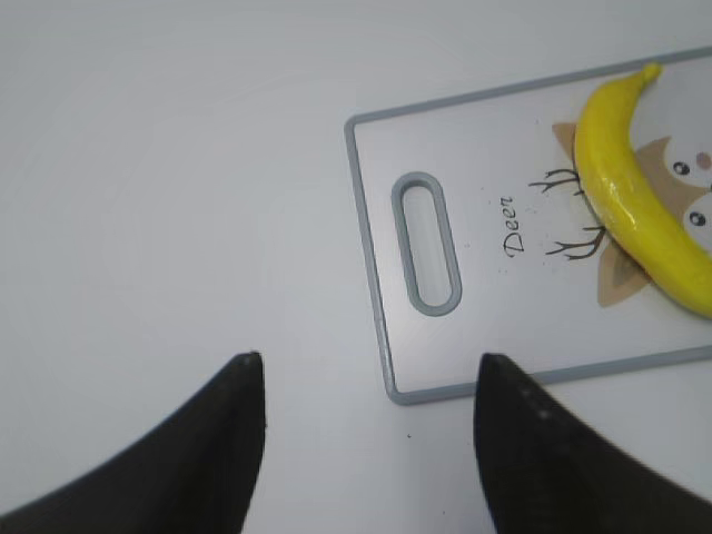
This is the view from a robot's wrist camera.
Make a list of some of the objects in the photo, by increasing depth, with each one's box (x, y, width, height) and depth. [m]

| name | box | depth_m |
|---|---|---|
| yellow banana | [574, 63, 138, 255] | 0.379 |
| white cutting board | [346, 49, 366, 355] | 0.395 |

